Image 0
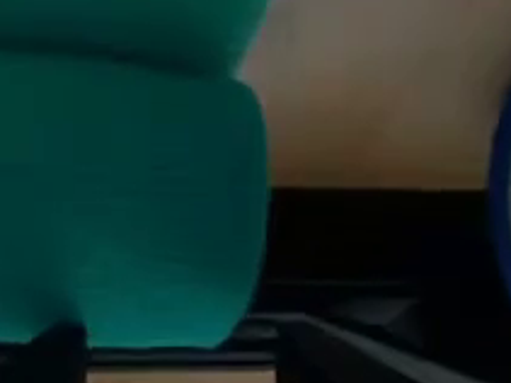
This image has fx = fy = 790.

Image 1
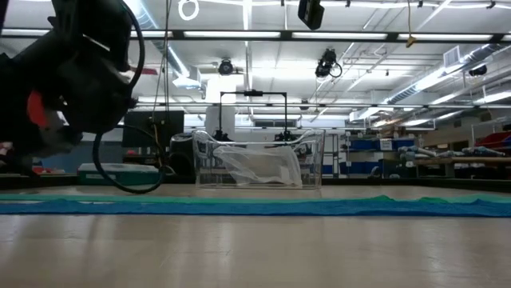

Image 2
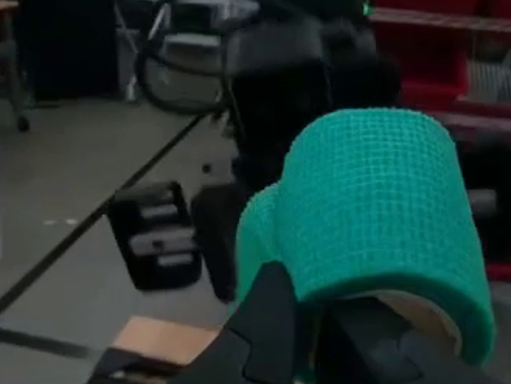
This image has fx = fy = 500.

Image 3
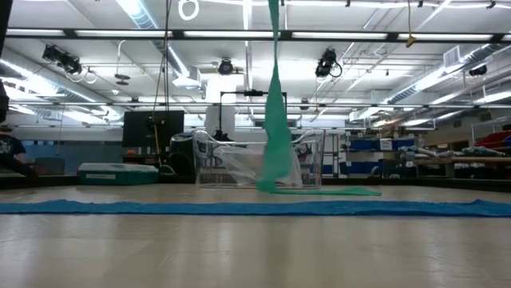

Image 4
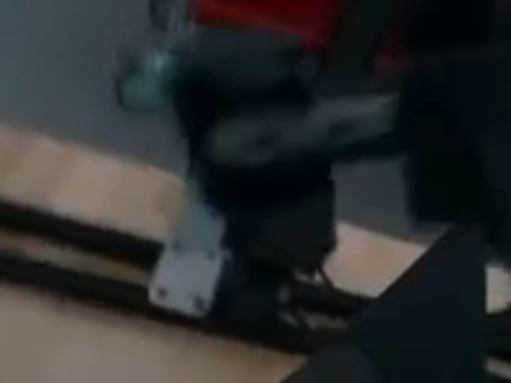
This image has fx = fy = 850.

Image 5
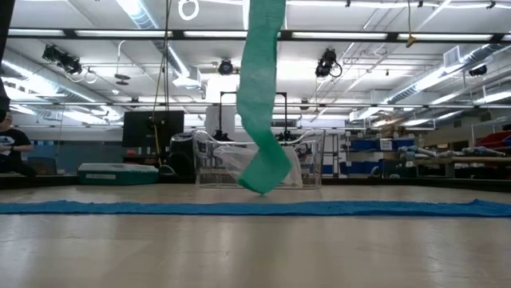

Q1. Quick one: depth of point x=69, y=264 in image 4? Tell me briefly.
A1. It's about 0.777 metres away.

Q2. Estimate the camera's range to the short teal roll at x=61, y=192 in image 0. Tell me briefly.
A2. About 0.094 metres from the camera.

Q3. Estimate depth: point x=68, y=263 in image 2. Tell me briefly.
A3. The depth is 2.445 metres.

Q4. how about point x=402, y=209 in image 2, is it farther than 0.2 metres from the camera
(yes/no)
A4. No.

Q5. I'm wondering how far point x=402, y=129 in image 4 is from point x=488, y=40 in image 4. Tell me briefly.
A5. About 0.033 metres.

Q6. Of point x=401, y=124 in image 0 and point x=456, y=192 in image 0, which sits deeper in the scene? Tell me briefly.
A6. I'd go with point x=456, y=192 in image 0.

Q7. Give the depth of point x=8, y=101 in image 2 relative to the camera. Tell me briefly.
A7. Around 4.511 metres.

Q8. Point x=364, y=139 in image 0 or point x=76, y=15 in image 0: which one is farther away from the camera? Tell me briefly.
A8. My answer is point x=364, y=139 in image 0.

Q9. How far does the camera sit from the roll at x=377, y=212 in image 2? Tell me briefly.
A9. Roughly 0.091 metres from the viewpoint.

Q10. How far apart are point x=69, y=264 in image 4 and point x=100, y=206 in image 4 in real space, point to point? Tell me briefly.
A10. 0.085 metres or so.

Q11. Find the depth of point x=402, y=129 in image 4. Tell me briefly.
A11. Roughly 0.225 metres.

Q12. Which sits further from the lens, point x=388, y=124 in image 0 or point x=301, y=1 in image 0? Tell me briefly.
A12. It would be point x=388, y=124 in image 0.

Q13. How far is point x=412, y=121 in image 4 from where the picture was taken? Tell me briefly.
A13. Estimated at 0.222 metres.

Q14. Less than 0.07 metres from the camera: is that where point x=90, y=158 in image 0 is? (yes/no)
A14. No.

